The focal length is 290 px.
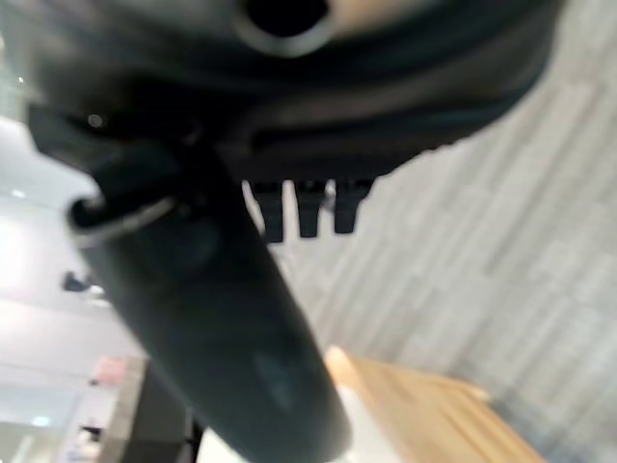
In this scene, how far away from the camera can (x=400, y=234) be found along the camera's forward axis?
108.0cm

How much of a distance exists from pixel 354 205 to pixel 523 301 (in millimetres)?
734

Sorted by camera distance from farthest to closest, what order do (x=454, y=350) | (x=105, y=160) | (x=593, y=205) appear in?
(x=454, y=350)
(x=593, y=205)
(x=105, y=160)

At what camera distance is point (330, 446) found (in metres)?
0.09

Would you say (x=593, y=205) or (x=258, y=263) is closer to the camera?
(x=258, y=263)

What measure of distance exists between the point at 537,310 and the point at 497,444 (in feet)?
0.98

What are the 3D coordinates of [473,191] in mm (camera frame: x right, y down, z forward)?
(489, -144, 859)

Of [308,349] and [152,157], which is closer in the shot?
[152,157]

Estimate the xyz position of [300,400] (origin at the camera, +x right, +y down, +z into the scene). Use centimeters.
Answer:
(-0.2, 4.5, 8.3)

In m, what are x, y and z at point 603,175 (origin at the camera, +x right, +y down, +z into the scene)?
(0.612, -0.135, 0.596)

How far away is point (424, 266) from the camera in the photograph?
36.98 inches

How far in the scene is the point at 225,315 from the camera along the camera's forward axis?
2.65 inches

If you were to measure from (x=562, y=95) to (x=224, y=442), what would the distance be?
3.276 feet

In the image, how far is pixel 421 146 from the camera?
6.8 centimetres

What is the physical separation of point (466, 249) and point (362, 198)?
833 mm

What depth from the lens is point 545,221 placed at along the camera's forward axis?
0.67m

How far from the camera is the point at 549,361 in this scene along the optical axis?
0.59 m

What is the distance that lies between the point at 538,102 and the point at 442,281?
53.4cm

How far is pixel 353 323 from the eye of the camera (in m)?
1.18

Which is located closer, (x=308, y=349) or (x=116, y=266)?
(x=116, y=266)

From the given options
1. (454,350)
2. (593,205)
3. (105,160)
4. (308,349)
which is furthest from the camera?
(454,350)

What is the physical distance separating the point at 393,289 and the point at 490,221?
14.95 inches

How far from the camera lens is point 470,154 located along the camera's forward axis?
0.91m
